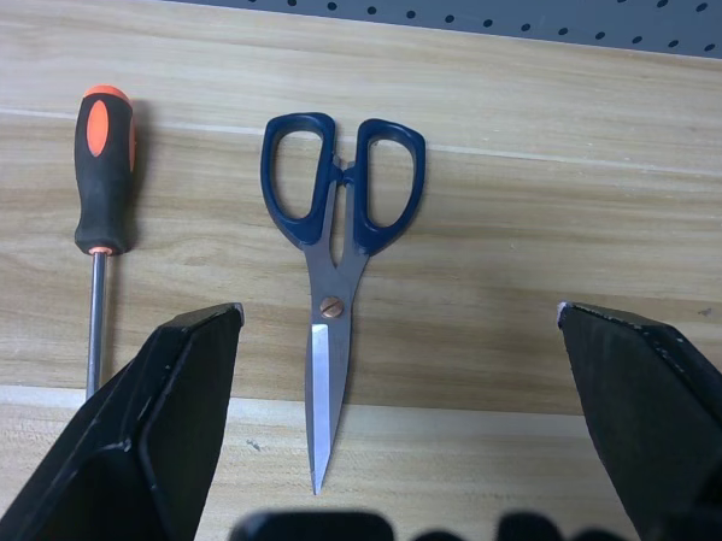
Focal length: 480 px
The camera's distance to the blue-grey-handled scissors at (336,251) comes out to 215 millimeters.
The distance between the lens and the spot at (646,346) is 74 millimeters.
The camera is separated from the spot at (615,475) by 80 millimeters.
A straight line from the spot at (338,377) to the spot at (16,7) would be 276 millimeters long.
